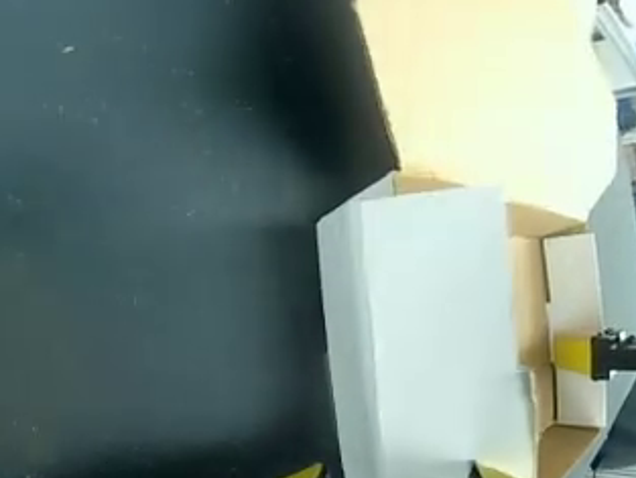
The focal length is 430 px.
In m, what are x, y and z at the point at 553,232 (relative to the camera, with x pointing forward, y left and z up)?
(0.261, -0.159, 0.009)

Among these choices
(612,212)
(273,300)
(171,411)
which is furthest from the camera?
(612,212)

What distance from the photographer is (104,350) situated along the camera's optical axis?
106 millimetres

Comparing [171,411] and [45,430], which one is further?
[171,411]

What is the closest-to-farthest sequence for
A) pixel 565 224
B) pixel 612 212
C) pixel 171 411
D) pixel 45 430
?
pixel 45 430 < pixel 171 411 < pixel 565 224 < pixel 612 212

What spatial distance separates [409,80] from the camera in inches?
4.98

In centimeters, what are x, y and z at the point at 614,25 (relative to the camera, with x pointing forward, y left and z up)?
(101.8, -88.6, 75.8)

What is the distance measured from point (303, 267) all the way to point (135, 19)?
0.110 m

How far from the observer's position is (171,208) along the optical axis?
4.94 inches

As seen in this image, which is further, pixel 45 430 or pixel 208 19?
pixel 208 19

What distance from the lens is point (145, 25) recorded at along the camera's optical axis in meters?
0.127

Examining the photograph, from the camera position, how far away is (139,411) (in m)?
0.108

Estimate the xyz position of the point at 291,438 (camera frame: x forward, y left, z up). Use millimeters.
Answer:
(134, 11, -67)

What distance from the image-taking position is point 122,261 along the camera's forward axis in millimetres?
114

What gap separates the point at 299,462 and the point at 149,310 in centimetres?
7.3

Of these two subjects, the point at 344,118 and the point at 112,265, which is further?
the point at 344,118

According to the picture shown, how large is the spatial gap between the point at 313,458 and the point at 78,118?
13.7cm

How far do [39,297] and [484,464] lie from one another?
0.130m

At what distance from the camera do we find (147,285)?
117mm

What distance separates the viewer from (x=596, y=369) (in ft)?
0.726

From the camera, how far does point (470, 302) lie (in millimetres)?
106

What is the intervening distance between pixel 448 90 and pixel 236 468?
14.4 cm
